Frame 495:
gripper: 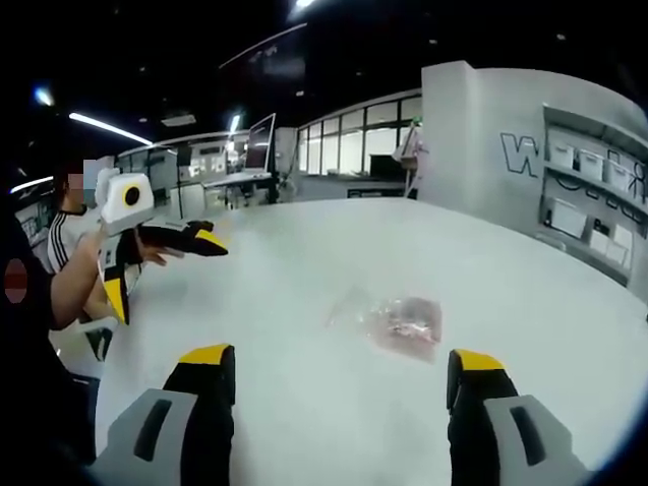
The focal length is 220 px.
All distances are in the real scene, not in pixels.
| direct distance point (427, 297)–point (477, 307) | 0.078 meters |
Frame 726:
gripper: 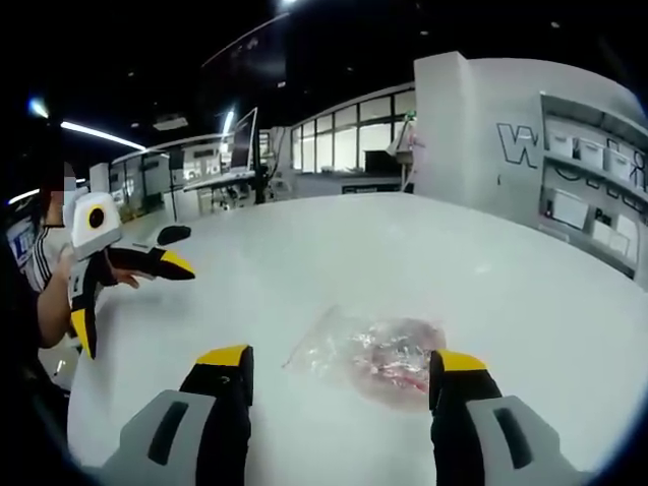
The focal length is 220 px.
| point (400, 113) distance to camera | 3.072 meters |
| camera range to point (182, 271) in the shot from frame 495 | 0.329 meters |
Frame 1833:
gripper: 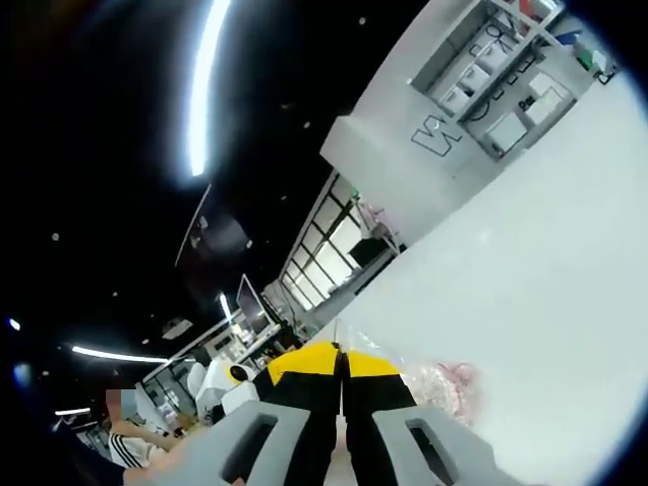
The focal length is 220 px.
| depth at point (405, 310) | 0.359 meters |
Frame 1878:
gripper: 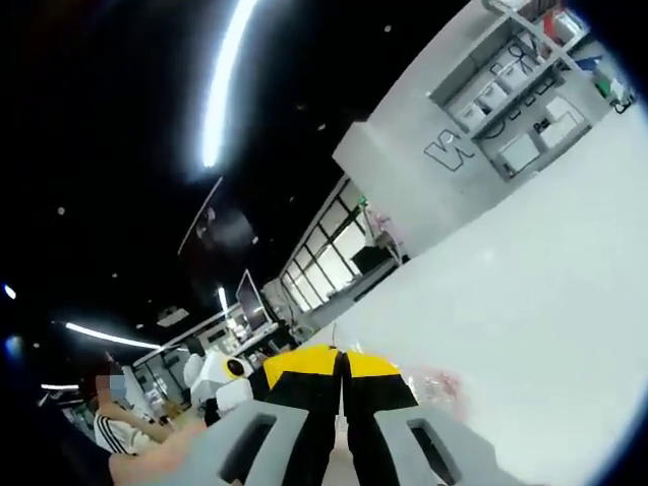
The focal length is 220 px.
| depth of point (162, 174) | 1.854 meters |
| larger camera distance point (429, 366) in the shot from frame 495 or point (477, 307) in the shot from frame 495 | Point (477, 307) in the shot from frame 495 |
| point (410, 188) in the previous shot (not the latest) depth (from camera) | 2.520 meters |
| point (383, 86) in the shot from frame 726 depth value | 3.063 meters |
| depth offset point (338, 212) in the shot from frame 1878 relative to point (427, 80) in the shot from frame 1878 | 2.618 meters |
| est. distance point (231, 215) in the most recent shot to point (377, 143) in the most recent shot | 2.447 meters |
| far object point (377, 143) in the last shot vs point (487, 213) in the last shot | Point (377, 143) in the last shot |
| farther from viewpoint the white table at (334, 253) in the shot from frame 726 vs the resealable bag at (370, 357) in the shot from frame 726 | The white table |
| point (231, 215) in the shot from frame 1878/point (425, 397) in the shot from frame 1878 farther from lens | Point (231, 215) in the shot from frame 1878 |
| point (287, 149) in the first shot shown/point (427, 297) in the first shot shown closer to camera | Point (427, 297) in the first shot shown |
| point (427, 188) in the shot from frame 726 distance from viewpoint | 2.382 meters |
